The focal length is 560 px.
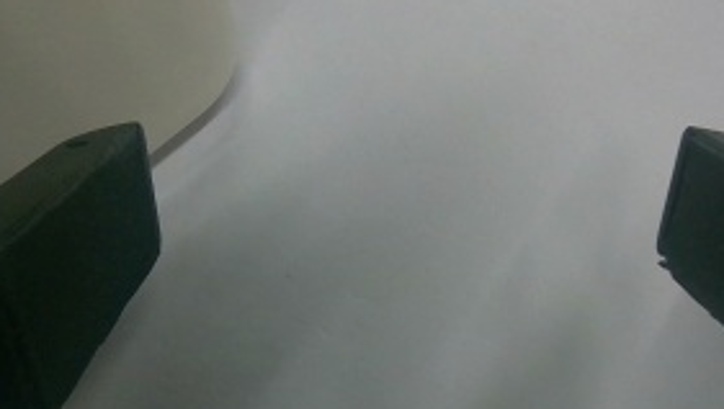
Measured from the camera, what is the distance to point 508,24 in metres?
0.154

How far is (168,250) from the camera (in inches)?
5.04

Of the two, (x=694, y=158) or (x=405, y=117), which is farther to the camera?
(x=405, y=117)

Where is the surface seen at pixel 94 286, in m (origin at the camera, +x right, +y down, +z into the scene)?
(-0.037, 0.011, 0.078)

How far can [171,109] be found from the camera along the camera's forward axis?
0.128 metres

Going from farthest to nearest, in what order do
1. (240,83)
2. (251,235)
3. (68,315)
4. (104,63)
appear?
1. (240,83)
2. (251,235)
3. (104,63)
4. (68,315)

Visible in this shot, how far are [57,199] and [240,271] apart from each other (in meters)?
0.058

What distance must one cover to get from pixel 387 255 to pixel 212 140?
0.177 feet

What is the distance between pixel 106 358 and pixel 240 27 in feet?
0.307

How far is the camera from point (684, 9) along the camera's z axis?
0.154 metres

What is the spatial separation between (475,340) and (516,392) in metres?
0.012

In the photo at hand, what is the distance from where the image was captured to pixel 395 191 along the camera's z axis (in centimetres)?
13.2

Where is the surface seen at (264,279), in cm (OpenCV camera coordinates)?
(-2.1, 1.6, 12.4)

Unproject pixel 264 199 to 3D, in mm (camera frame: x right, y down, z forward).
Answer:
(-23, -1, 133)

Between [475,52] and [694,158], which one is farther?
[475,52]

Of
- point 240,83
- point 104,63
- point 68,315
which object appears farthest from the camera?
point 240,83

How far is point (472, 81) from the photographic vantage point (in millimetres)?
146

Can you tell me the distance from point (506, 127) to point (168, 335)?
9.2 centimetres

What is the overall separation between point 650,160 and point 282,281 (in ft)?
0.301

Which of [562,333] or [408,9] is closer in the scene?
[562,333]

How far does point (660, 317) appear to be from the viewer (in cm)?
11.6

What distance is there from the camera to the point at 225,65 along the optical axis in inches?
5.34

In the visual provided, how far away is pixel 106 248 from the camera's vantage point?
81 millimetres
